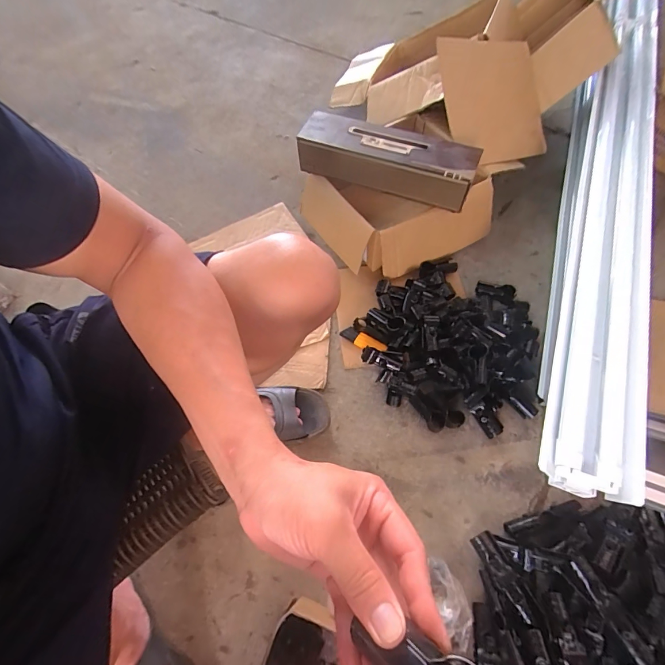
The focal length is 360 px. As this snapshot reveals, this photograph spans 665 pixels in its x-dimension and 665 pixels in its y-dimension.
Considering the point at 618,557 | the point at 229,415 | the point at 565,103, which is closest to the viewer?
the point at 229,415

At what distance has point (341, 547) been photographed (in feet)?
0.691

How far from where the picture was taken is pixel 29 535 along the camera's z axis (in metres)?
0.332

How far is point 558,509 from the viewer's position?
0.621m

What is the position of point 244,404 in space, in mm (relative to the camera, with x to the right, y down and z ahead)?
(-68, 56, 280)

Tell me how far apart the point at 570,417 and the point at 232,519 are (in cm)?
57.5

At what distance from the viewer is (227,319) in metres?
0.330

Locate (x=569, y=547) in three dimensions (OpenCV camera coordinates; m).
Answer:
(0.387, 0.351, 0.586)

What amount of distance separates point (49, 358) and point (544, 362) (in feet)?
2.406

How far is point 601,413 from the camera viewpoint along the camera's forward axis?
524 mm

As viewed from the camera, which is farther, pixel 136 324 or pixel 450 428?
pixel 450 428

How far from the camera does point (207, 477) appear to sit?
0.487 m

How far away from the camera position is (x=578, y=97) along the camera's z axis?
95.8cm

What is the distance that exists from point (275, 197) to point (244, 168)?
8.66 inches

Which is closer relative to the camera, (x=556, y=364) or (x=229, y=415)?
(x=229, y=415)

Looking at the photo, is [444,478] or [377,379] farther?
[377,379]

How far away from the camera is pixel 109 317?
42.8 cm

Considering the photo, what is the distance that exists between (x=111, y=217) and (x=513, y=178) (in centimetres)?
95.3

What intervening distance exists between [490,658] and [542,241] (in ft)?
2.817

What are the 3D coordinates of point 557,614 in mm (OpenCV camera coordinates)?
(323, 406, 516)

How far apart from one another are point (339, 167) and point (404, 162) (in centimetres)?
14.9

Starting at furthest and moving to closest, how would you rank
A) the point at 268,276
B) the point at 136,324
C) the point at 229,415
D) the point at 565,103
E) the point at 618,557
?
the point at 565,103 > the point at 618,557 > the point at 268,276 > the point at 136,324 > the point at 229,415

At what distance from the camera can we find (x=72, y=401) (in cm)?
38.9
